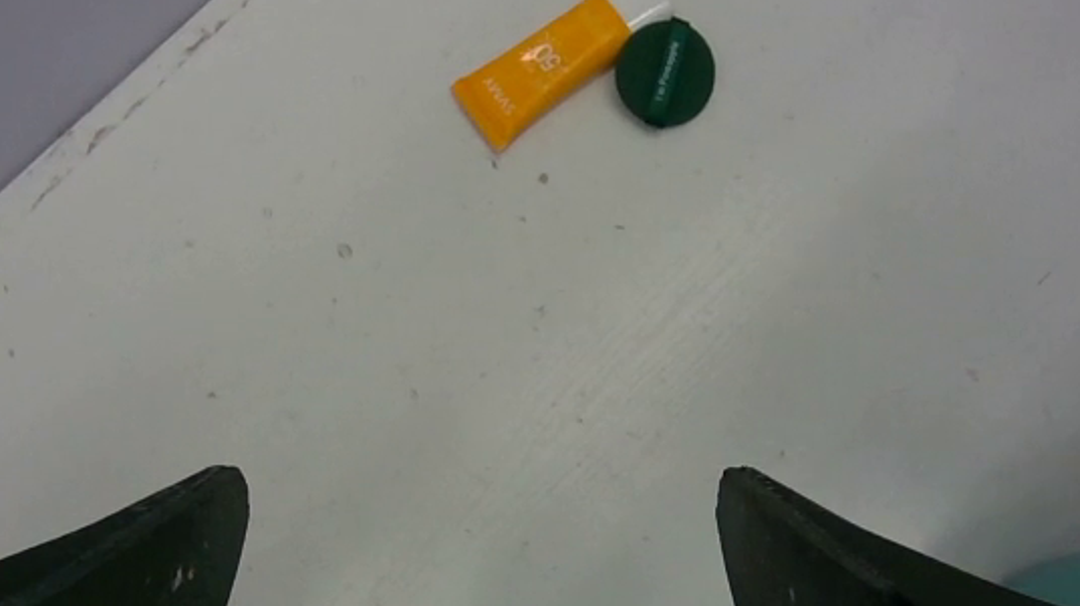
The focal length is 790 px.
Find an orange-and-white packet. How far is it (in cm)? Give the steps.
Pixel: (528, 79)
Opposite edges: (545, 28), (586, 80)
Size in pixels = sqrt((586 - 545)^2 + (80 - 28)^2) = 66 px
Real size: about 3.4 cm
Depth = focal length * real size / size in pixels = 790 * 3.4 / 66 = 40.7 cm
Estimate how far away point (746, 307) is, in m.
0.388
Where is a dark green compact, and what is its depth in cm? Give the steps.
Pixel: (667, 63)
Opposite edges: (643, 28), (689, 120)
Size in pixels = sqrt((689 - 643)^2 + (120 - 28)^2) = 103 px
Real size: about 5.1 cm
Depth = focal length * real size / size in pixels = 790 * 5.1 / 103 = 39.1 cm
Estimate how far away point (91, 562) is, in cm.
9.7
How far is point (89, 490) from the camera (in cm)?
38.7
